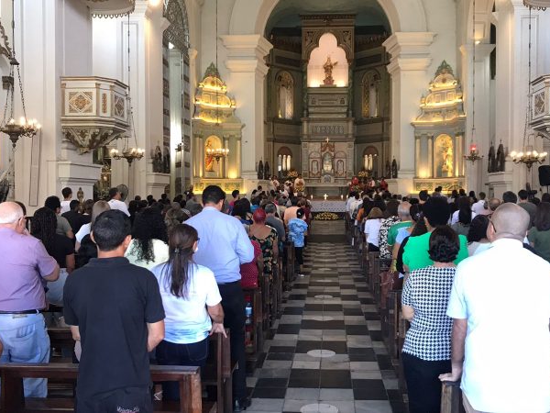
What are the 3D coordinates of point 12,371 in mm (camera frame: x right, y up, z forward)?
(-1493, -937, 3565)

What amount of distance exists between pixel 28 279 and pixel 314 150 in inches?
1133

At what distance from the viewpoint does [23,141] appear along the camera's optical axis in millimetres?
11533

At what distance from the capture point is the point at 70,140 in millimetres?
11902

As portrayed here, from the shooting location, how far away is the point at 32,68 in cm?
1134

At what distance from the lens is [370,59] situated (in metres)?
32.9

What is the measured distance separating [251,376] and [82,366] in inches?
131

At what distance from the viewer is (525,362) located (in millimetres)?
2738

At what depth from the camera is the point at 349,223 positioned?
1906 centimetres

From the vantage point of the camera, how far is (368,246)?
35.5ft

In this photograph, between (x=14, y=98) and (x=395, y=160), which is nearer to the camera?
(x=14, y=98)

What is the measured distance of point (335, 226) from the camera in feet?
72.5

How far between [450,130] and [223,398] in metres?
21.8

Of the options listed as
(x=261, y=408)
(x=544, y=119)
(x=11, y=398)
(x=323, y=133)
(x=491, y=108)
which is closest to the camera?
(x=11, y=398)

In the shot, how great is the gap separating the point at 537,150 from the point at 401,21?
12.1 metres

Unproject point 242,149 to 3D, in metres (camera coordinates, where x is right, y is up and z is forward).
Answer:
(-1.37, 2.43, 26.12)

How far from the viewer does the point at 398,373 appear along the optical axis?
575 cm

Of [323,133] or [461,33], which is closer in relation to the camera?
[461,33]

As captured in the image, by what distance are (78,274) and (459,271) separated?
1823 millimetres

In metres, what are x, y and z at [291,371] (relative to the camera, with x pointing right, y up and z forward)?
(0.17, -1.67, 6.22)

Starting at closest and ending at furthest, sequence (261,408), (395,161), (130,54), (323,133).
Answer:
(261,408), (130,54), (395,161), (323,133)

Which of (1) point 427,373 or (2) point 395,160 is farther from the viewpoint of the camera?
(2) point 395,160

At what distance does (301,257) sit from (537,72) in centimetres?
787
